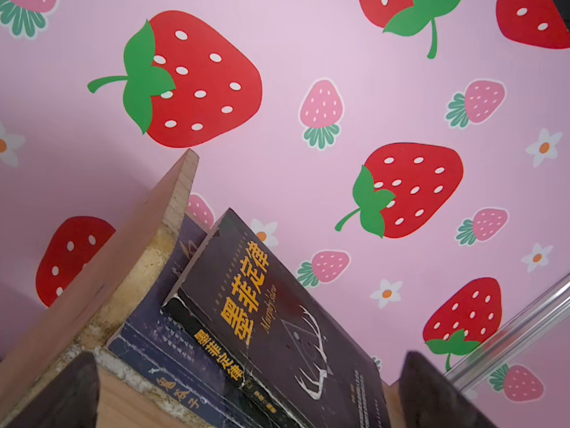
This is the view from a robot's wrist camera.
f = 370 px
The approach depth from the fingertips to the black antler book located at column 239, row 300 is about 143 mm.
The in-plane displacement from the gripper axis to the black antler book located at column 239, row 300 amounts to 6 mm to the left and 124 mm down.
